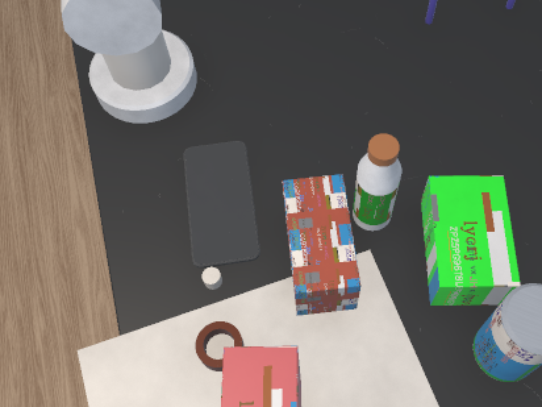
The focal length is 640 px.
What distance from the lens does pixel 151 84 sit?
797 mm

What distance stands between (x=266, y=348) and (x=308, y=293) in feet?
0.408

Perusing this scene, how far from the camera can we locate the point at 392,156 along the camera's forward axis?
60.8 cm

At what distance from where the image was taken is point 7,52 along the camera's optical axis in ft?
6.671

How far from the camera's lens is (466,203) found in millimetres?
673

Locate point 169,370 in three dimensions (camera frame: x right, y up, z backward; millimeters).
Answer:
(-106, -175, -671)

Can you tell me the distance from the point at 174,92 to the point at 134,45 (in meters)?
0.098

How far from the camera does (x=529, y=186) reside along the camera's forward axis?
74.5cm

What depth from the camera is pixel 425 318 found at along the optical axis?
2.230 feet

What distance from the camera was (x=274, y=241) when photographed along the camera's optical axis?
733 mm

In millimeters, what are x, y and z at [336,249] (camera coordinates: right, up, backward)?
(66, -47, -642)

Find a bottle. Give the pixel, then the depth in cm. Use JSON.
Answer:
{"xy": [376, 183], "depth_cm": 63.8}

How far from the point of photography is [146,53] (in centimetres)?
75.2

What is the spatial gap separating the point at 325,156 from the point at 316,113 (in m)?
0.063

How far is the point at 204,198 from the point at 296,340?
200 mm
